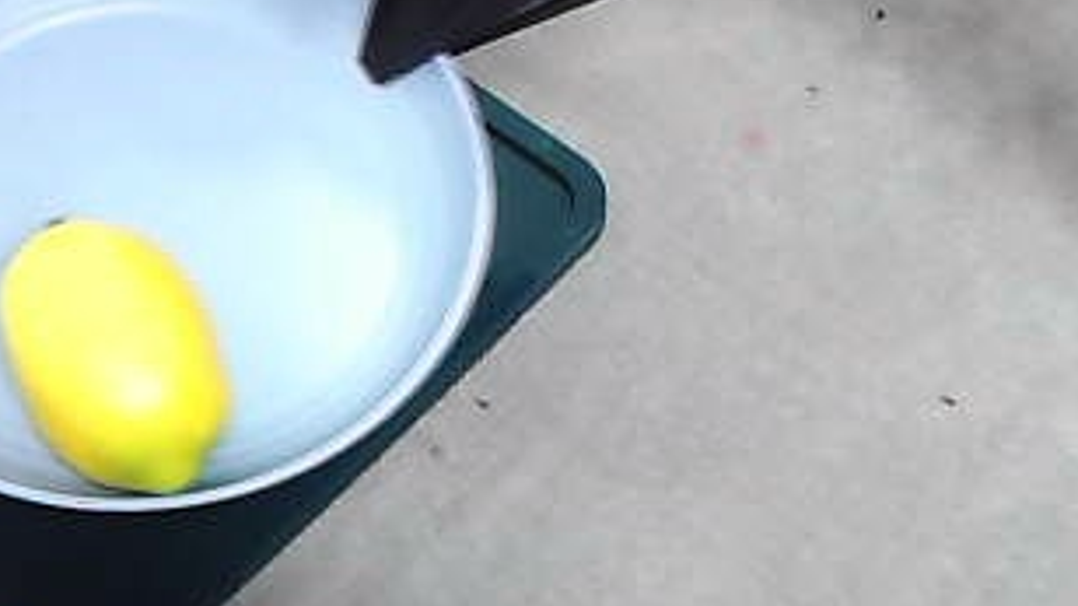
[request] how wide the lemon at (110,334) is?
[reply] approximately 5.6 cm
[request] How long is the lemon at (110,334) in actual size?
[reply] approximately 8.5 cm
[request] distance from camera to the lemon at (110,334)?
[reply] approximately 46.4 cm
